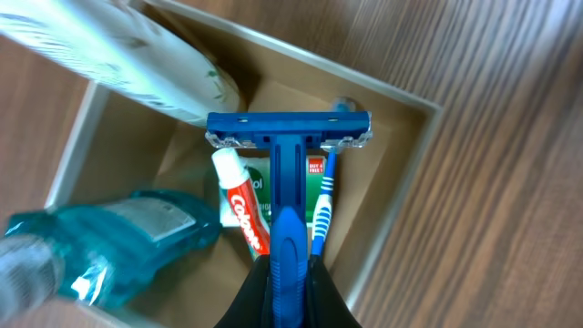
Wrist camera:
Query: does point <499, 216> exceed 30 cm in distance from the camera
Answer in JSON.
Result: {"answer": false}
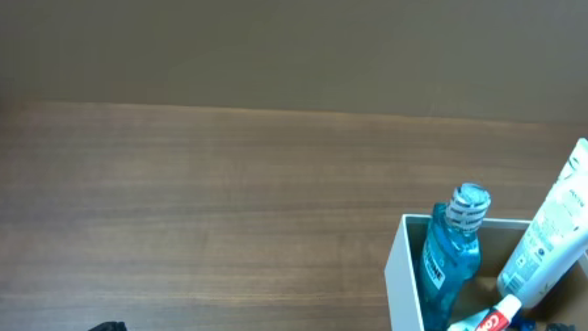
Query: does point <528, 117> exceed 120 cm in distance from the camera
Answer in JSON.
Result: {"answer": false}
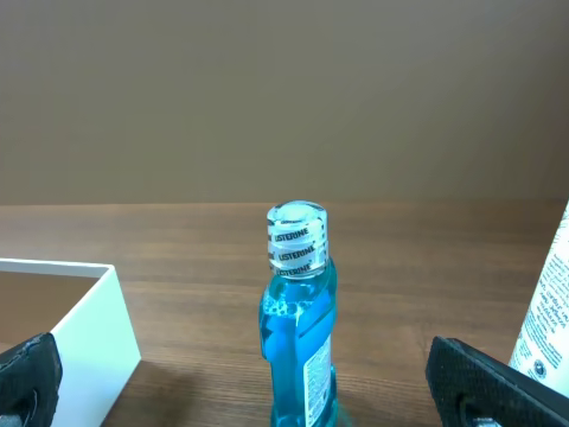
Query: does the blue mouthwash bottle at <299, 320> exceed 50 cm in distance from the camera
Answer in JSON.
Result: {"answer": false}
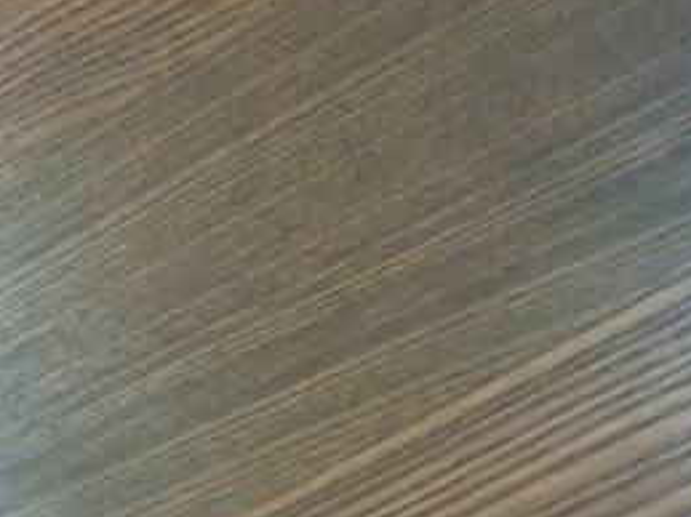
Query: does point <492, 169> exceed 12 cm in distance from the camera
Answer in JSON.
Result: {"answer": true}
